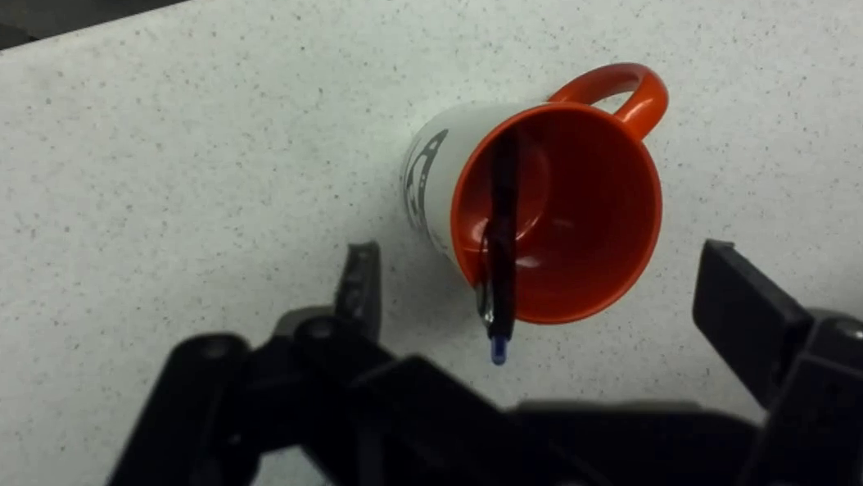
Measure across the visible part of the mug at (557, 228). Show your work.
Real span ≈ 8.4 cm
Edge pixels: (523, 103), (582, 318)
Span in the image = √((582 - 523)² + (318 - 103)²) = 223 px
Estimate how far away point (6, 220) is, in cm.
27.1
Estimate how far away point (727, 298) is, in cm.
14.5
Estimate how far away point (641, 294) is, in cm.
34.3
